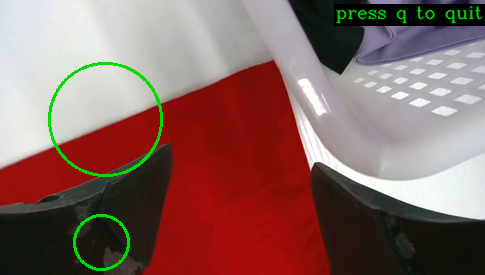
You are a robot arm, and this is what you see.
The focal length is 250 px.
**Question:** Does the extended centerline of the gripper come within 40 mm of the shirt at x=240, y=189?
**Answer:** No

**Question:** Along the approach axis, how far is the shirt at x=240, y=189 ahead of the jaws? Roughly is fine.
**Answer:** 20 mm

